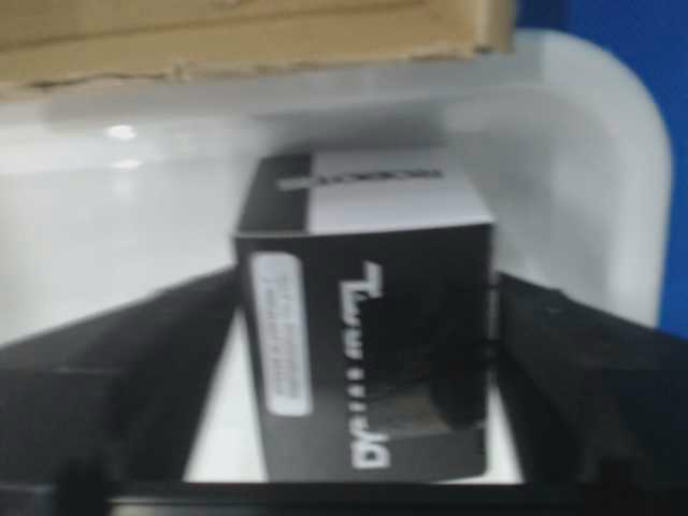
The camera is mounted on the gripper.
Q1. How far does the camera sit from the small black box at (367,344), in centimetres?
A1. 13.5

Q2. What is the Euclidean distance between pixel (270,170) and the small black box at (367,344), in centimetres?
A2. 5.2

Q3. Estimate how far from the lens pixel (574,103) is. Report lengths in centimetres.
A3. 13.5

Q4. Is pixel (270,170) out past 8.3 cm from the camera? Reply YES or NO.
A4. YES

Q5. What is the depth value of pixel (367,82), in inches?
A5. 5.1

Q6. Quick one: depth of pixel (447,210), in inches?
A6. 5.2

